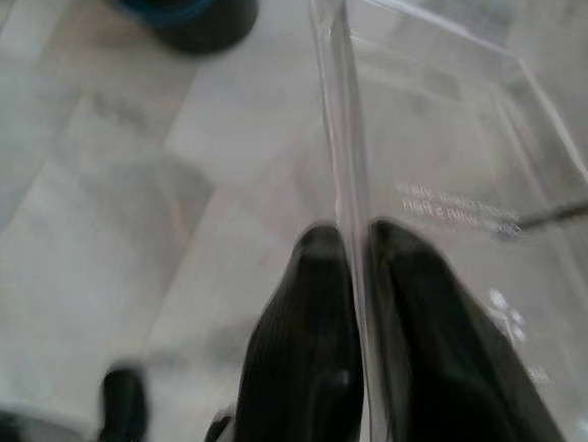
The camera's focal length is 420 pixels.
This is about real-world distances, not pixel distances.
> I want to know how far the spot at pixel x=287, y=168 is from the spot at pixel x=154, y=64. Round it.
Estimated: 36 cm.
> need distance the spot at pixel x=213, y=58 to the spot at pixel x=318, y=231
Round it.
Straight line: 81 cm.
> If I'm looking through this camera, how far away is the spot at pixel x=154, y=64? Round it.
Its depth is about 82 cm.
